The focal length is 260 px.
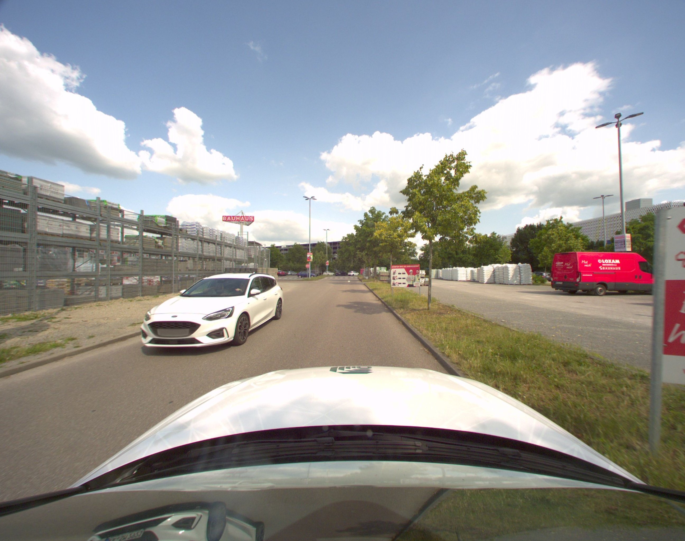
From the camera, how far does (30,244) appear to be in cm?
826

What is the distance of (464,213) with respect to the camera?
7.14 meters

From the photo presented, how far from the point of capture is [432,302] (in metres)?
10.2

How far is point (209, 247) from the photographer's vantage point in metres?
20.0

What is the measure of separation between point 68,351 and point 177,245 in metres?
13.3

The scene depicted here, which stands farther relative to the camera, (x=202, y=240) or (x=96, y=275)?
(x=202, y=240)

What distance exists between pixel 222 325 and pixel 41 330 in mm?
5158

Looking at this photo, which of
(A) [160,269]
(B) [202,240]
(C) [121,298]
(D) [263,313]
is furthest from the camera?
(B) [202,240]

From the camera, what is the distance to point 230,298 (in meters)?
5.68

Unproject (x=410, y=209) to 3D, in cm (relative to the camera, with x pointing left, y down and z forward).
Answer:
(-201, -187, 817)

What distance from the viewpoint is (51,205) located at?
9.15m

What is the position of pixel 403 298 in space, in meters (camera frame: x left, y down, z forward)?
(-2.40, 1.26, 10.91)

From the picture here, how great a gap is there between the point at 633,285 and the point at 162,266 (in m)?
27.2

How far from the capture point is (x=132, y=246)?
12757mm

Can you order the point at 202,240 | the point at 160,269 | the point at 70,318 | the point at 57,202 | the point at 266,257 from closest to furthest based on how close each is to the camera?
the point at 70,318 → the point at 57,202 → the point at 160,269 → the point at 202,240 → the point at 266,257

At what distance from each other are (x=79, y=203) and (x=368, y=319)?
12345 mm

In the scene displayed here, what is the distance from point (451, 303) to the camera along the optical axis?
34.8ft

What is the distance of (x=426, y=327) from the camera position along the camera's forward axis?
6.04m

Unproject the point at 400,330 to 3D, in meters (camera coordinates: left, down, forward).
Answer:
(-1.31, 1.49, 6.33)

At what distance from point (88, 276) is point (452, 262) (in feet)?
154

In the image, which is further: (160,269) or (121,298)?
(160,269)

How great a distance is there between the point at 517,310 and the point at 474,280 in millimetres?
27876
